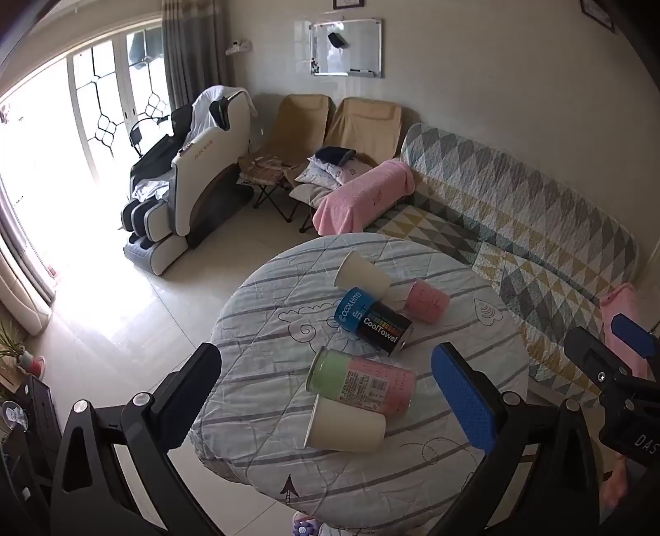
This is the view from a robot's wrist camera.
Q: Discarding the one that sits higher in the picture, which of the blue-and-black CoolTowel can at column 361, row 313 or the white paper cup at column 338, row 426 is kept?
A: the white paper cup
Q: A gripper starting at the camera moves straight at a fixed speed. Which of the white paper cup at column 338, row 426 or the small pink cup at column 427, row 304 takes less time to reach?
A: the white paper cup
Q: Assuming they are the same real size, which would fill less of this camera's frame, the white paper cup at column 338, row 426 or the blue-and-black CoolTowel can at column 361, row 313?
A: the blue-and-black CoolTowel can
